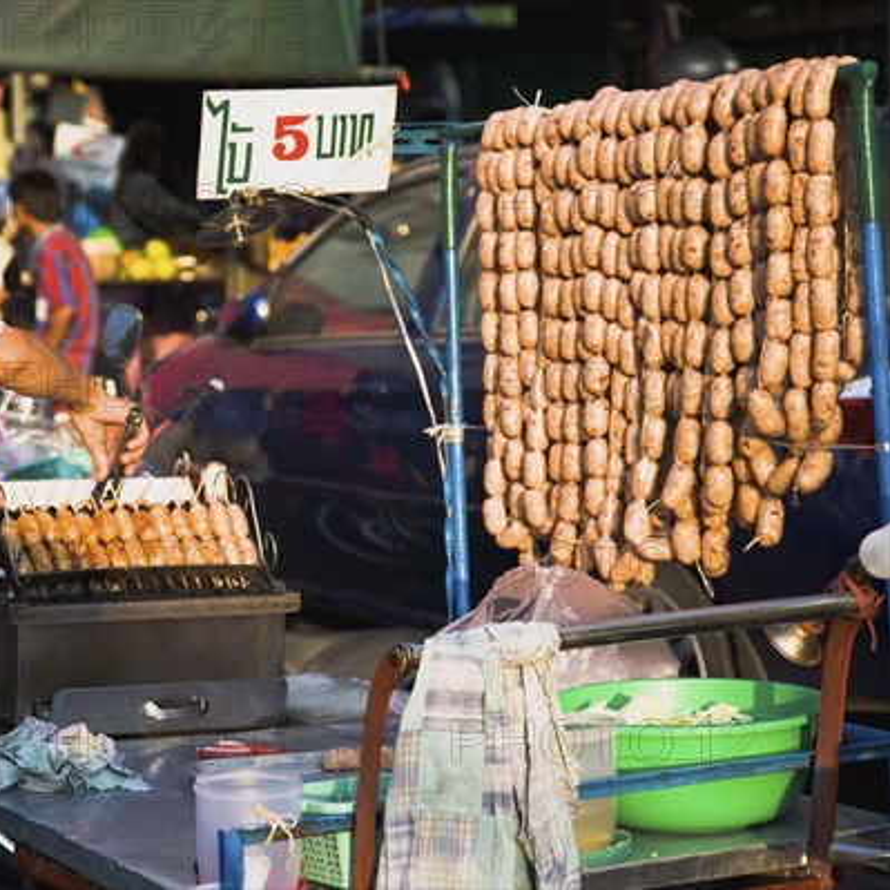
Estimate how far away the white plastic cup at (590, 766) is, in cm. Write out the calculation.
Edges: (587, 714), (603, 849)
Actual span ~ 24.4 cm
Apparent span = sqrt((603 - 587)**2 + (849 - 714)**2) = 136 px
Focal length ~ 2000 px
Depth = focal length * actual span / apparent span = 2000 * 24.4 / 136 = 358.8 cm
